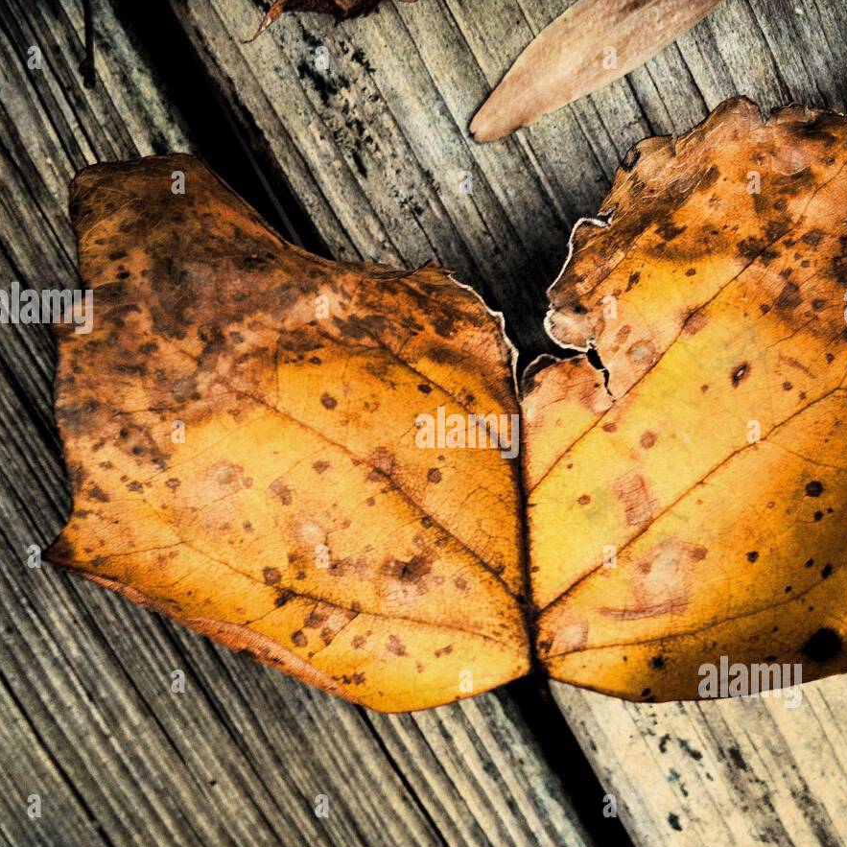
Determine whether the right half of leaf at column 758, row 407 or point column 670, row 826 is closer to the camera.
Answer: Of the right half of leaf at column 758, row 407 and point column 670, row 826, the camera is closer to the right half of leaf at column 758, row 407.
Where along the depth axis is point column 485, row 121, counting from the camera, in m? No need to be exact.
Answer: In this image, the depth of point column 485, row 121 is roughly 0.15 m.
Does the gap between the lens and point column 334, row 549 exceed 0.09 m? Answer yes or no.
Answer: yes
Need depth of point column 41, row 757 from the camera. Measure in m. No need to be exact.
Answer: The picture puts point column 41, row 757 at a depth of 0.16 m.
